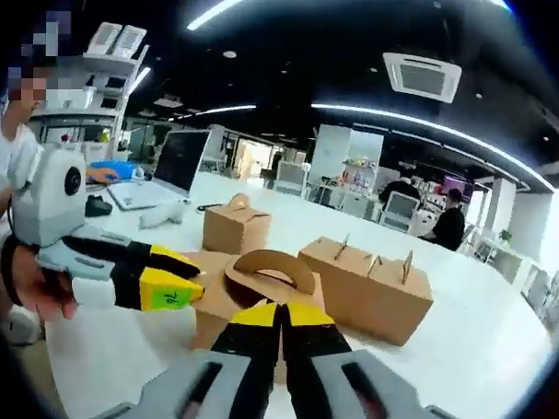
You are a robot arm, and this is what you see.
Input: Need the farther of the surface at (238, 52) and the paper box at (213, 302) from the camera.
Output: surface at (238, 52)
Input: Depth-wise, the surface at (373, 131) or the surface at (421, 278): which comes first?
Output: surface at (421, 278)
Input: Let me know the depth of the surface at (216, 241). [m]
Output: 0.35
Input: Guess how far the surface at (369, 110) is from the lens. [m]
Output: 3.18
